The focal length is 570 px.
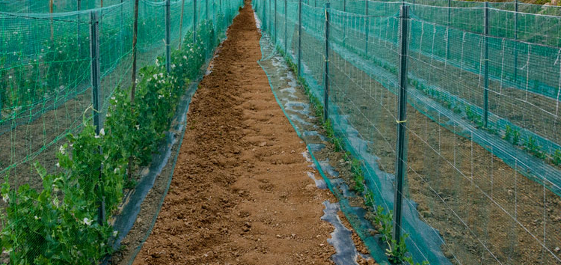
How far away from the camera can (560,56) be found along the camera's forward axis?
3091mm

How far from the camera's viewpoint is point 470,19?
1055 centimetres

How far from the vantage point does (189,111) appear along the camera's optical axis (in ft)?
28.0

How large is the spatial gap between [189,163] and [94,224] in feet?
8.24

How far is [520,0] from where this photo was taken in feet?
52.0

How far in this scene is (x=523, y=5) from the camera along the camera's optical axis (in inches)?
421

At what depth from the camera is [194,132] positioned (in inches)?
292

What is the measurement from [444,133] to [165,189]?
10.0 ft

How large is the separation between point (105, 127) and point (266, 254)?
66.5 inches

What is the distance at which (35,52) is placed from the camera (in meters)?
7.34

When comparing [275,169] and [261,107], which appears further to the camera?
[261,107]

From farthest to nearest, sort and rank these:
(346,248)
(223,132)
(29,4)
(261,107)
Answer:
(29,4) > (261,107) > (223,132) > (346,248)

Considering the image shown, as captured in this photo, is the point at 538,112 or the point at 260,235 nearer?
the point at 260,235

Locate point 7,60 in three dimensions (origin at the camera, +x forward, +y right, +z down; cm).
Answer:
(837, -404, -107)

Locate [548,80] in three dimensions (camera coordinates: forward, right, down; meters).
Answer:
(5.02, 2.34, -0.45)

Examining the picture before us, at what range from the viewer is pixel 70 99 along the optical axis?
7.93 metres

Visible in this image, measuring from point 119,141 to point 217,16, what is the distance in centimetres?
1557

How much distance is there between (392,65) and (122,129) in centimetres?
417

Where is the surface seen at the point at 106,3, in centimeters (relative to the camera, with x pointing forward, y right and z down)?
(1892, -581, -431)

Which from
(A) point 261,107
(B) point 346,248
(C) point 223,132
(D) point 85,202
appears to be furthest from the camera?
(A) point 261,107

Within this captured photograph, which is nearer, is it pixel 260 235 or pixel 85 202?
pixel 85 202

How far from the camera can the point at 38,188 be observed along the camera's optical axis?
5.26m

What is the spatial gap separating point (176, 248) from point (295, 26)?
991 cm
